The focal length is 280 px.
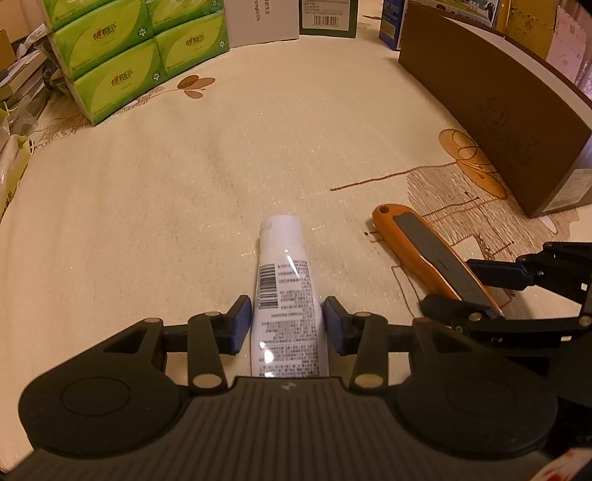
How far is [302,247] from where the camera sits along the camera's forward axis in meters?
0.166

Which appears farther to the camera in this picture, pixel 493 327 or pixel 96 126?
pixel 96 126

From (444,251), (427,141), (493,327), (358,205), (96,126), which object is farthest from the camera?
(96,126)

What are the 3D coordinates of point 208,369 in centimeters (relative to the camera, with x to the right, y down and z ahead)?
(-2.1, 3.6, 6.6)

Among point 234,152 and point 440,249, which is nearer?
point 440,249

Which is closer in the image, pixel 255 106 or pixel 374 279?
pixel 374 279

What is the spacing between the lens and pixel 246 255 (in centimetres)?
18.6

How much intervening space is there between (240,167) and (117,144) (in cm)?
17.0

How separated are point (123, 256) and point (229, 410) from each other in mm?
179

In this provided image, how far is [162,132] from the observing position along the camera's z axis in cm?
27.1

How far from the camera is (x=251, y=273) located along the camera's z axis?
17.9 cm

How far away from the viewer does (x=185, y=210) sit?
20.9cm

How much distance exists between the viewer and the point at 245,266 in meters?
0.182

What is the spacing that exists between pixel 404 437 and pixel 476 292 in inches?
5.38

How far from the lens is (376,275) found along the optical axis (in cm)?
17.5

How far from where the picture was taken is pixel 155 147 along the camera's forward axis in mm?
258

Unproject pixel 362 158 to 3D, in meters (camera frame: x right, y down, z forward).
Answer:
(0.067, -0.069, 0.237)

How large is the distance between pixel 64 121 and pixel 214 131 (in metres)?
0.322

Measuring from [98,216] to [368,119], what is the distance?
0.290 metres

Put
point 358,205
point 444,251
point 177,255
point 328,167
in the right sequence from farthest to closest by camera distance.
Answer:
point 328,167 → point 358,205 → point 177,255 → point 444,251

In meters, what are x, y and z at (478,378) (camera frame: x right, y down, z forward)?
(0.049, 0.037, 0.052)

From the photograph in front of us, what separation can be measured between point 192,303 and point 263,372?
70 mm

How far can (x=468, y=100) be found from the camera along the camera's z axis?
25.0 centimetres
